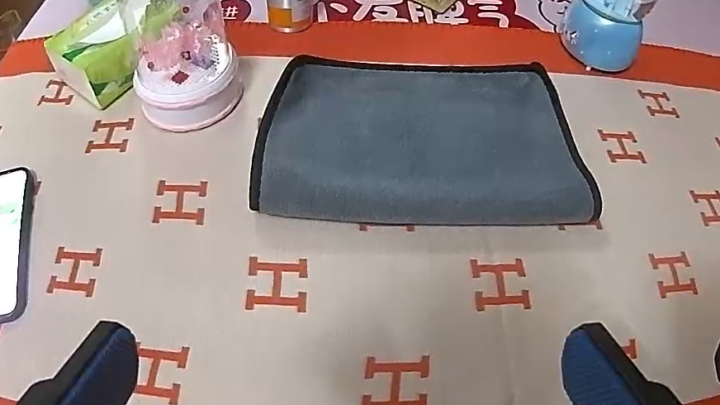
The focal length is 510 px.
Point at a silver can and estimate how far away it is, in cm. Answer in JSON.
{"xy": [290, 2], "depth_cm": 53.3}
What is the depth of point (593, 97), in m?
0.52
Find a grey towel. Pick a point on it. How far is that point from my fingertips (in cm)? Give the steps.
Where the fingertips would meet: pixel (343, 316), depth ≈ 13.1 cm
Grey towel: pixel (363, 143), depth ≈ 45.0 cm
Forward = object depth - fingertip depth = 45.0 - 13.1 = 31.9 cm
Right of the fingertips ≈ 1.7 cm
Down from the fingertips ≈ -7.1 cm
Total distance = √(forward² + right² + down²) = √(31.9² + 1.7² + (-7.1)²) = 32.7 cm
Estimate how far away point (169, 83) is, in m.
0.45
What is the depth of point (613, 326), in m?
0.36
